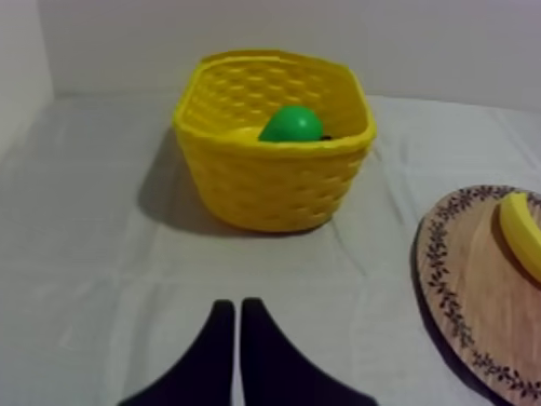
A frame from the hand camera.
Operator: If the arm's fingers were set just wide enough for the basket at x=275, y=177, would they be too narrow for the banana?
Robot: no
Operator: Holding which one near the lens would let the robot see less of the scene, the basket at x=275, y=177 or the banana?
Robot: the basket
